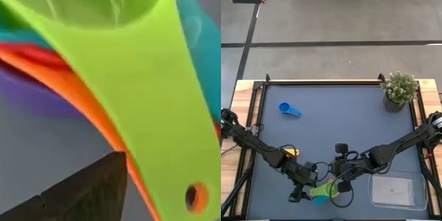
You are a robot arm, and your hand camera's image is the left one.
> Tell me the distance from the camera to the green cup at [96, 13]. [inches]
5.0
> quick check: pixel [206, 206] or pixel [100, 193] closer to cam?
pixel [100, 193]
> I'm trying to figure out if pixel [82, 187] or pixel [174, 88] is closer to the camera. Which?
pixel [82, 187]
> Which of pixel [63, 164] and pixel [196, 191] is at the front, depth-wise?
pixel [196, 191]
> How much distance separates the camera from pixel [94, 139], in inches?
6.9
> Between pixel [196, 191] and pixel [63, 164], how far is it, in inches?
2.9
